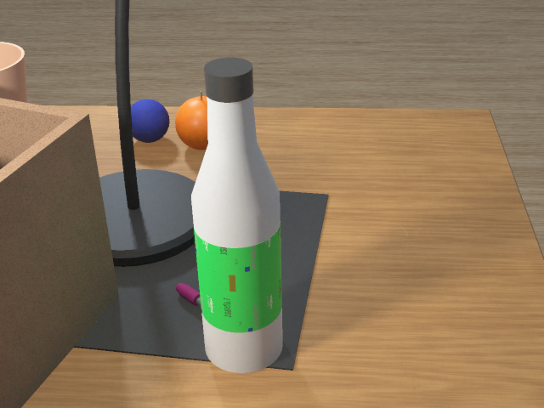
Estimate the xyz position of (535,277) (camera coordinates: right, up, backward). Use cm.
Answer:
(22.5, -6.3, -68.1)

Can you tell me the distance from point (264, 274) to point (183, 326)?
12.0cm

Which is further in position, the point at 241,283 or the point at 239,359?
the point at 239,359

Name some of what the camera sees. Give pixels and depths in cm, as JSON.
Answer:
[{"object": "bottle", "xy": [237, 229], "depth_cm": 52.1}]

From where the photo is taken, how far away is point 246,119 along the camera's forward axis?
0.50 metres

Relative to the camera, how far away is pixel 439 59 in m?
2.83

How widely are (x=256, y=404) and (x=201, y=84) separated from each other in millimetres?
2212

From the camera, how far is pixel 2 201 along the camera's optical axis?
1.660ft

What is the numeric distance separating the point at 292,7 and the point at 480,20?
76.3cm

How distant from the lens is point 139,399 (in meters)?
0.57

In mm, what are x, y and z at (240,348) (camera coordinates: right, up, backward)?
(-23, -104, -578)

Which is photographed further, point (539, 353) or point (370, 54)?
point (370, 54)

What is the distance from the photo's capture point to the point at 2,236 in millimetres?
513

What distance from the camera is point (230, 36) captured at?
305.8cm

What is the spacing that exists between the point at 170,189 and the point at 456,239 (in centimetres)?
27.5

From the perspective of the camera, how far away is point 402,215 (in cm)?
76.4

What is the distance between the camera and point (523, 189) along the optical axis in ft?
6.91

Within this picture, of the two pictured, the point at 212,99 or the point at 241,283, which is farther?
the point at 241,283
